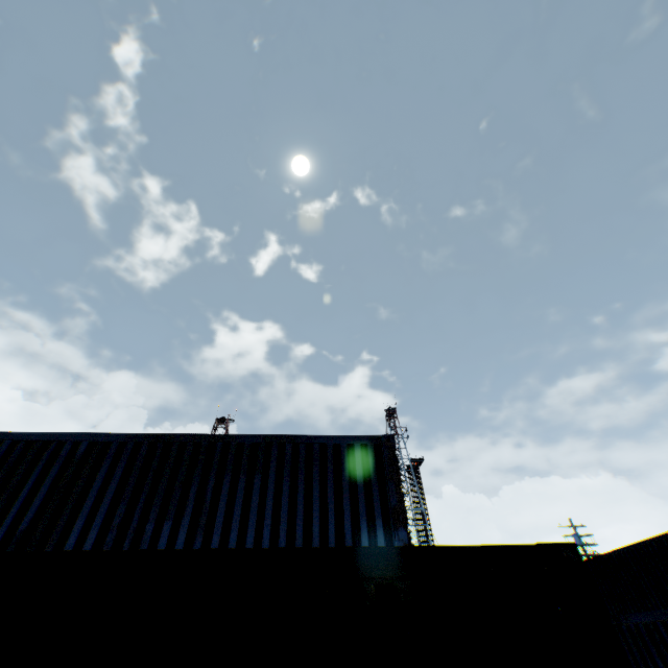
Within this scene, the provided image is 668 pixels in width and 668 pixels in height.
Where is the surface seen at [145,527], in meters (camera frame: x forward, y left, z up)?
(5.93, 3.35, -3.44)

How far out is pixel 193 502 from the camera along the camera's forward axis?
627 centimetres

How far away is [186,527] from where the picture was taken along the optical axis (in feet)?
19.6

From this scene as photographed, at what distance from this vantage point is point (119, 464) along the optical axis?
6637 millimetres

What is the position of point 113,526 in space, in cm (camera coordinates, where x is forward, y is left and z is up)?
(591, 390, -341)

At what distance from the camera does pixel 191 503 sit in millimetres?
6258

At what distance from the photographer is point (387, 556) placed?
2291 mm

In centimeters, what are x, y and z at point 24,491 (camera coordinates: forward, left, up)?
(618, 573, -291)

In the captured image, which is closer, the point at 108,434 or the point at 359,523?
the point at 359,523

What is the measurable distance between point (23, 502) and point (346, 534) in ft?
19.3

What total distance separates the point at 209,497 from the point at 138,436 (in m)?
2.11

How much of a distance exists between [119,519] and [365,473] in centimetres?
462

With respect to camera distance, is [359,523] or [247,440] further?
[247,440]

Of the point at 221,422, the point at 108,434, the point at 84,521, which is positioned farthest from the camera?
the point at 221,422

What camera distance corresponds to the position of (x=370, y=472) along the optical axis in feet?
22.8

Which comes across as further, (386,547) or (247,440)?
(247,440)

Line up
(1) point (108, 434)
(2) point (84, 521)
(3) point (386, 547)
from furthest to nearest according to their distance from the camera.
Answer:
(1) point (108, 434) → (2) point (84, 521) → (3) point (386, 547)

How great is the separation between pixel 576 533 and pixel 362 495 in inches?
1130

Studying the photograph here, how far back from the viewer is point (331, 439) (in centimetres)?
734

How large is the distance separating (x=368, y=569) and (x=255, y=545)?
4.55 m

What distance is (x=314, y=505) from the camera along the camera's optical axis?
640 centimetres

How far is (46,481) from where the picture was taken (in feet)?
20.7

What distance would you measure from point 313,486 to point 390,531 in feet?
5.42
